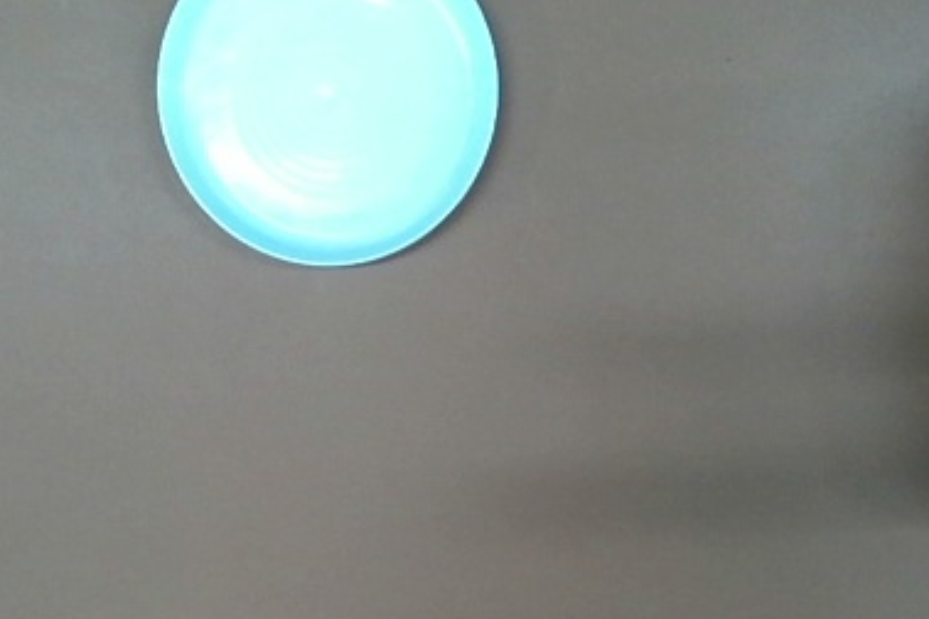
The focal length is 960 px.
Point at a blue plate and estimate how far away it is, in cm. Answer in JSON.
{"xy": [325, 52], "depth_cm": 52.7}
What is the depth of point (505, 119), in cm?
53.4
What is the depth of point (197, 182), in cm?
53.2
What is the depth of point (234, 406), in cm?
56.8
